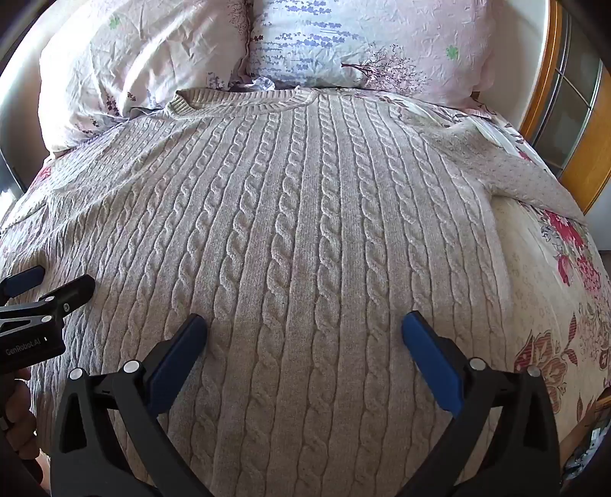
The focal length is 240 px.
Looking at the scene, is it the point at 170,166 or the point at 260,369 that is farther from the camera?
the point at 170,166

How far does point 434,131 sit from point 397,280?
0.632 feet

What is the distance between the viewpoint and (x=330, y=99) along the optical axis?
9.94 inches

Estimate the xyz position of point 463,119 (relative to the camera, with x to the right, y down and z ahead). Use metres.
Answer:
(0.231, -0.192, 0.249)

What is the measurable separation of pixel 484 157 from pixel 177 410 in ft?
1.06

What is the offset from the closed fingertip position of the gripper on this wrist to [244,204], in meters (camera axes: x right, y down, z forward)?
(-0.038, -0.063, 0.005)

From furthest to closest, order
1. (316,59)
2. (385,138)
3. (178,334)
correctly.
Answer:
(316,59), (385,138), (178,334)

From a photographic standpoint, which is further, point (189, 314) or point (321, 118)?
point (321, 118)

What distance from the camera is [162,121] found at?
26.2 cm

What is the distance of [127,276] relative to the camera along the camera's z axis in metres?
0.10

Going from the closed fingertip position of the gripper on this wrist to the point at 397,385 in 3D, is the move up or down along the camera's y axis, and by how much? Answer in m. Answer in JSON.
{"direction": "down", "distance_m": 0.021}

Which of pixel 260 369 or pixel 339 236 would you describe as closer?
pixel 260 369

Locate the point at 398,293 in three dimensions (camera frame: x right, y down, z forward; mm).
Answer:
(44, 21, 105)

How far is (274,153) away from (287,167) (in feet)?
0.07

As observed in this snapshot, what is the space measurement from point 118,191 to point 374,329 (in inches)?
8.21

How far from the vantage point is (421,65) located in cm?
24.2

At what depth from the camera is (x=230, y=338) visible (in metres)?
0.09

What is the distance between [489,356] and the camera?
8.2cm

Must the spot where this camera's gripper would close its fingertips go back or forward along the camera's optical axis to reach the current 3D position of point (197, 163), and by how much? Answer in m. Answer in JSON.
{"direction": "forward", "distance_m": 0.036}

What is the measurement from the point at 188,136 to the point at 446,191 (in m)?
0.25

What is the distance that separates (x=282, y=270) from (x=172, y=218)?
0.08m

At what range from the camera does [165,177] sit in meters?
0.16

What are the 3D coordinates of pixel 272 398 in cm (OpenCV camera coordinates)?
(-1.4, 5.9, 8.0)

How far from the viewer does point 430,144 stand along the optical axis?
18.4 centimetres

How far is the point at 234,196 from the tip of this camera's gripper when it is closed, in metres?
0.08

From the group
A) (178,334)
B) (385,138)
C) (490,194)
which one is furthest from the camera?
(385,138)

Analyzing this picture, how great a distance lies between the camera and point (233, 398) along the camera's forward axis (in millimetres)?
78
